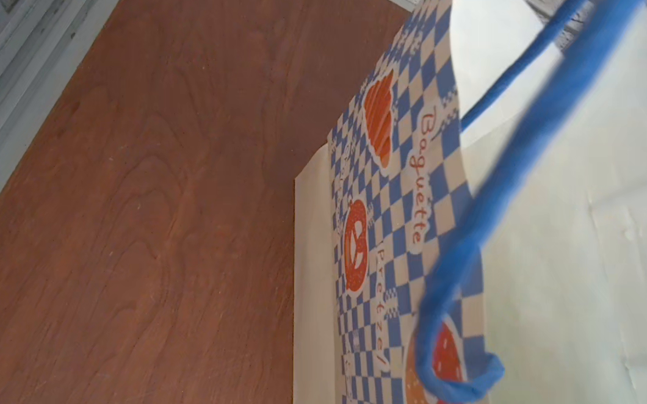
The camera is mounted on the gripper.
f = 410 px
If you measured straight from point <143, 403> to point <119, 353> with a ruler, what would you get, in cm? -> 3.9 centimetres
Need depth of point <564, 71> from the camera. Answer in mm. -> 81 millimetres
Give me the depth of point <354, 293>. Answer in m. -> 0.233 metres
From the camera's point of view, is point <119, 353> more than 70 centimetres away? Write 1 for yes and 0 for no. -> 0
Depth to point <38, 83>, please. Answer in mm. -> 397 millimetres
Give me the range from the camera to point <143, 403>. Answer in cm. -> 32.1 centimetres
